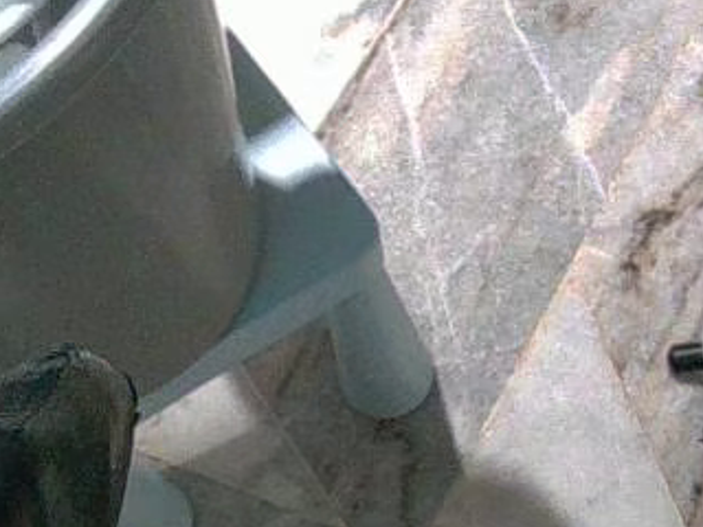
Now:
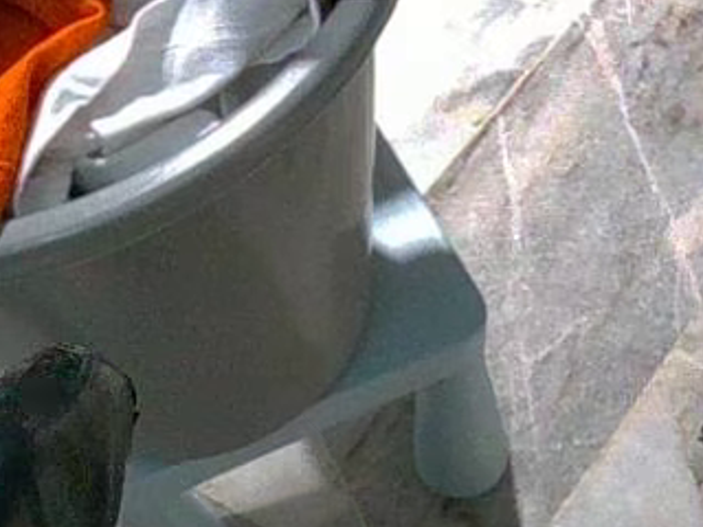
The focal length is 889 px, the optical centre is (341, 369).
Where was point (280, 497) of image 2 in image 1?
[214, 443]
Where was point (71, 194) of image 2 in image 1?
out of view
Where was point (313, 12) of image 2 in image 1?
out of view
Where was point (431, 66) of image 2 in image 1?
out of view
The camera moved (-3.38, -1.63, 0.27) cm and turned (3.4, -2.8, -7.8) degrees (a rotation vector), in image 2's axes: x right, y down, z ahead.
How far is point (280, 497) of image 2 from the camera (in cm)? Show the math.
In image 1: (214, 443)
Lens distortion: small
Without the rotation = (214, 443) rotated by (-3.4, 2.8, 7.8) degrees = (245, 481)
Shift in x = 245 - 280 = -35 px
Pixels from centre = 245 - 341 = -96 px
Depth = (focal length * move right - pixels from centre * move ahead) / shift = (889 * (-3.38) - (-96) * 0.27) / (-35) = (-3004.82 - (-25.92)) / (-35) = -2978.9 / (-35) = 85.1 cm
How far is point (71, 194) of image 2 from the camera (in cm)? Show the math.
In image 1: out of view, so can't triangulate
Depth by eye: about 31.2 cm
